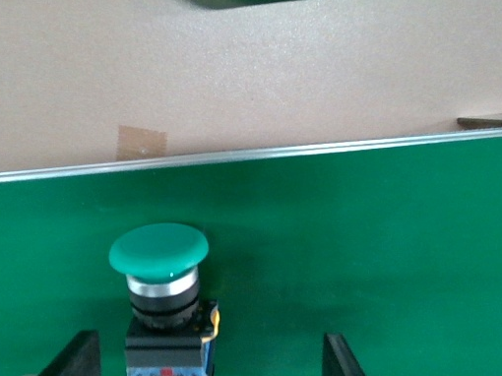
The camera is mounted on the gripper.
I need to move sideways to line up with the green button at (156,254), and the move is 2.2 cm left.
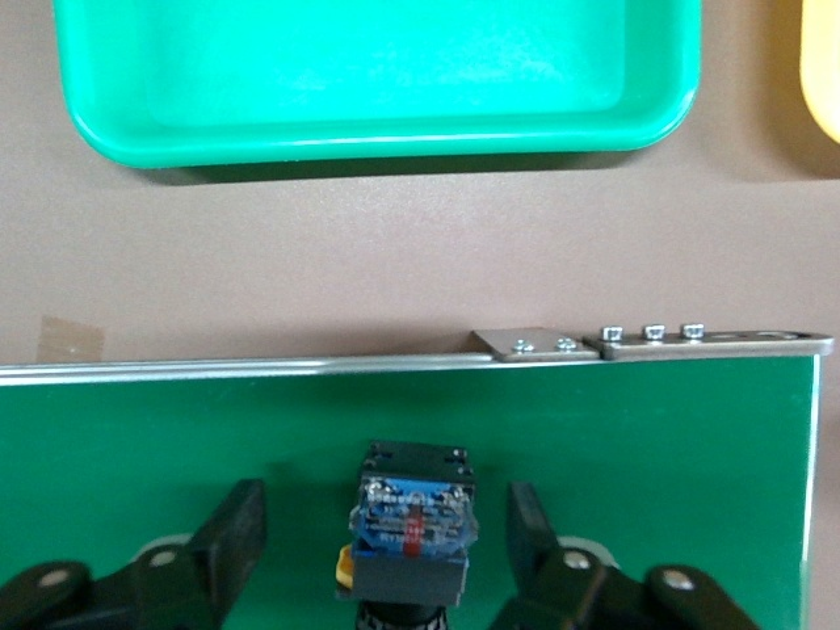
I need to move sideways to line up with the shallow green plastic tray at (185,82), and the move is 9.3 cm left.
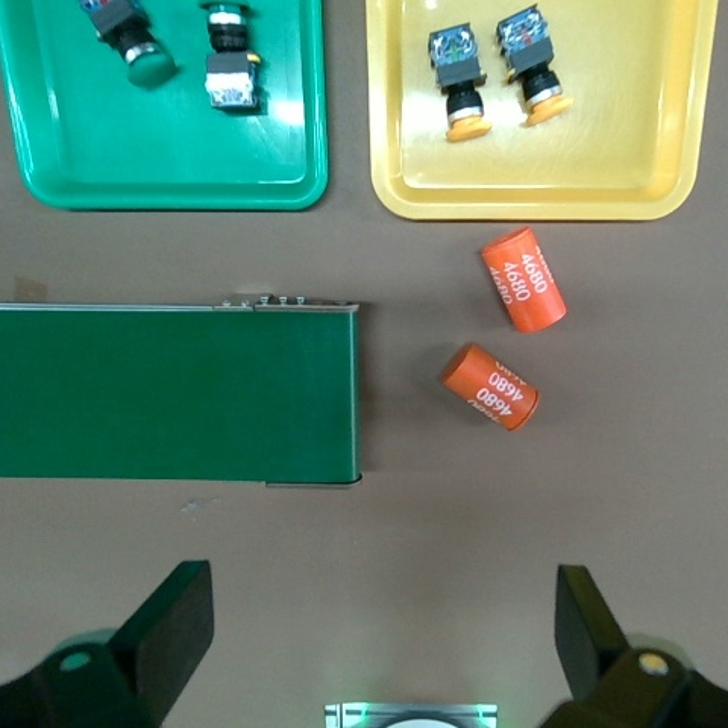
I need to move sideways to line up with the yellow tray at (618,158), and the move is 17.5 cm right.
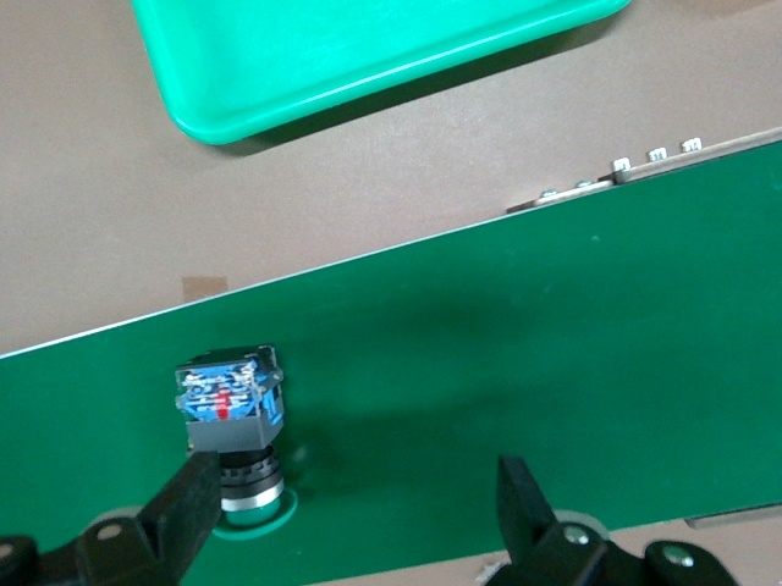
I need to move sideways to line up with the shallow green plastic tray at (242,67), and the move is 7.4 cm left.
